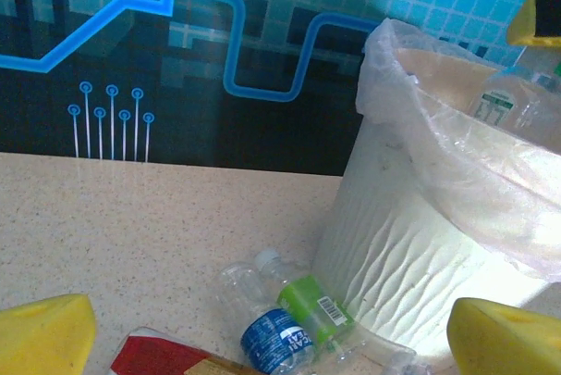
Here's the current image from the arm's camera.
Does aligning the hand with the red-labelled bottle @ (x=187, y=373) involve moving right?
No.
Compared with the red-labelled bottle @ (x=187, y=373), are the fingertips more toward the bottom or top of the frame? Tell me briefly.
The fingertips are closer to the top edge than the red-labelled bottle @ (x=187, y=373).
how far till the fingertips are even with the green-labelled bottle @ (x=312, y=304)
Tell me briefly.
22.4cm or so.
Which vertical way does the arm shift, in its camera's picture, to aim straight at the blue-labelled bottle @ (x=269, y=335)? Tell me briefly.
Needs to go down.
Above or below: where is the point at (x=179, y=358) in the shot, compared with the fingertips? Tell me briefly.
In the shot, the point at (x=179, y=358) is below the fingertips.
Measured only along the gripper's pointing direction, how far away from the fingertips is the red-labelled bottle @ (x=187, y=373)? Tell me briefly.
The red-labelled bottle @ (x=187, y=373): 12.4cm.
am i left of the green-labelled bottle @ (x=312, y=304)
Yes.
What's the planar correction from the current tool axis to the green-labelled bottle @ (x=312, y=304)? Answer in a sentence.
You'd move 4.7cm to the right and 22.4cm down.
